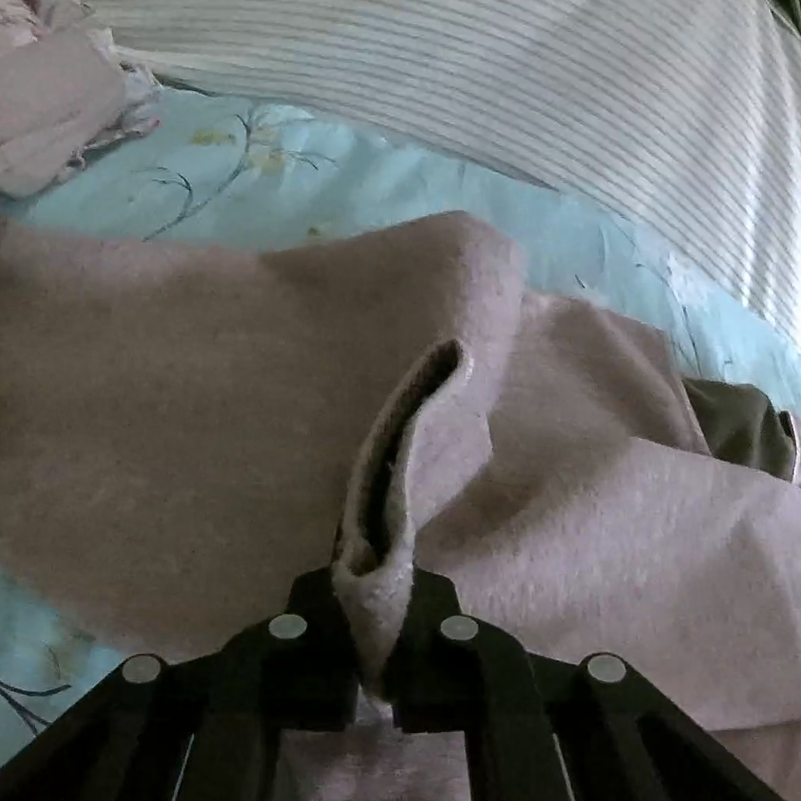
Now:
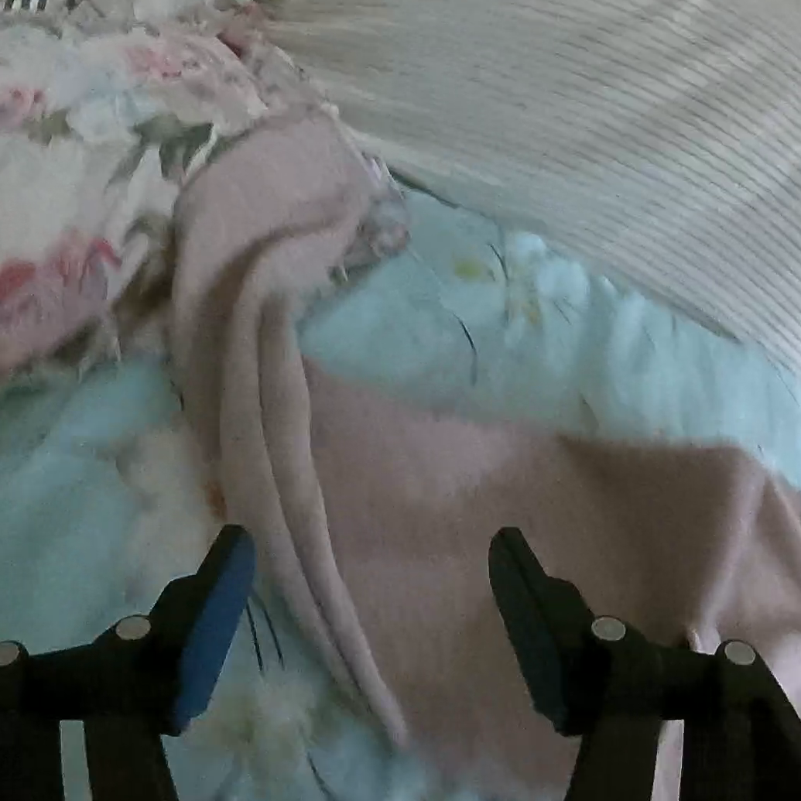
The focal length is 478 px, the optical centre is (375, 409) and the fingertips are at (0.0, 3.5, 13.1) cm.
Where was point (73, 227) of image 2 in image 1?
out of view
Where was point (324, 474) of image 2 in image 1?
out of view
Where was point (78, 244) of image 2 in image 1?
out of view
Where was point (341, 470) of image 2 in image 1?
[17, 306]
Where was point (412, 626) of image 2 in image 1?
[53, 445]
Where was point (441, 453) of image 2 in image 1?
[121, 279]
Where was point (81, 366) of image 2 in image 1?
out of view
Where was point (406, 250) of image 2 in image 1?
[152, 133]
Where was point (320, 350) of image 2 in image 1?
[37, 217]
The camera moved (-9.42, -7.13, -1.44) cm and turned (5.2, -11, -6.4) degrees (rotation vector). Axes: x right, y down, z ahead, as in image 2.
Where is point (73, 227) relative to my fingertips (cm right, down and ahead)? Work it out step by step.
Same point in image 1: out of view, so can't triangulate
Depth ≈ 19.8 cm
Right of the camera ≈ -15.7 cm
Down from the camera ≈ -9.4 cm
Offset = (right, down, depth) - fingertips = (-15.7, -9.4, 19.8) - (0.0, 3.5, 13.1) = (-15.7, -12.9, 6.7) cm
Is that point where the fingertips would close? no
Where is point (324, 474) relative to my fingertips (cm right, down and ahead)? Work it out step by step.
Same point in image 1: out of view, so can't triangulate
Depth ≈ 22.4 cm
Right of the camera = (x - centre x) × depth / focal length = (324 - 375) × 22.4 / 478 = -2.4 cm
Down from the camera = (y - centre y) × depth / focal length = (474 - 409) × 22.4 / 478 = 3.0 cm
Offset = (right, down, depth) - fingertips = (-2.4, 3.0, 22.4) - (0.0, 3.5, 13.1) = (-2.4, -0.5, 9.3) cm
Is that point where the fingertips would close? no
